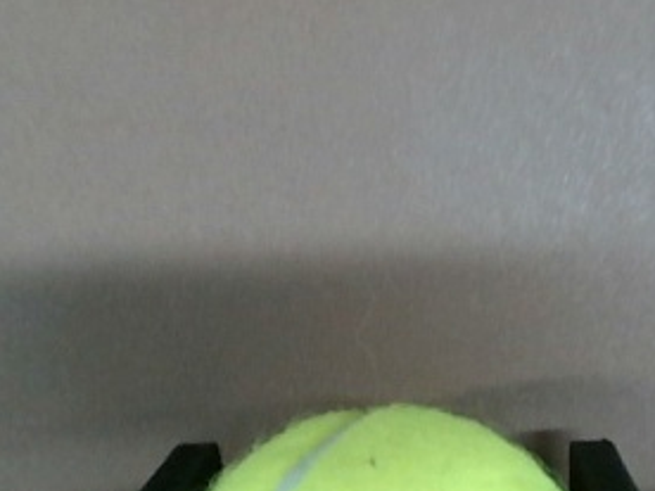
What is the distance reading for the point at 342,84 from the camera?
169mm

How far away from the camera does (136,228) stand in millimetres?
175

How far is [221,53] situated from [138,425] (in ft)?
0.227

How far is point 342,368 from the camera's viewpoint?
0.169 m

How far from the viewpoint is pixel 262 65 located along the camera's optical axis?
17.2cm

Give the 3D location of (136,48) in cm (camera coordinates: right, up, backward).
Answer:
(-3.5, 3.7, -17.5)

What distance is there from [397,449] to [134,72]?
0.301 feet

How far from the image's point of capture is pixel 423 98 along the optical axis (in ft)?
0.549

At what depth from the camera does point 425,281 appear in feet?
0.548

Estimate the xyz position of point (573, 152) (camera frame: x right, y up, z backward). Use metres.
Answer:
(0.045, 0.017, -0.163)

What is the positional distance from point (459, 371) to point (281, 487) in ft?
0.178

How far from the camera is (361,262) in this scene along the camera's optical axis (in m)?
0.169

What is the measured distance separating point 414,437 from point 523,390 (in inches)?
1.91

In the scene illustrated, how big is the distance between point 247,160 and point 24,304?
0.048 meters

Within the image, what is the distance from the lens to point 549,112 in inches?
6.45

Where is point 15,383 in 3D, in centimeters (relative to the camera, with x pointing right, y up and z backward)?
(-5.5, -2.4, -17.8)

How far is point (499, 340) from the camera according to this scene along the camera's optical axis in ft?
0.541

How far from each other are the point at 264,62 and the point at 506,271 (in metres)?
0.059
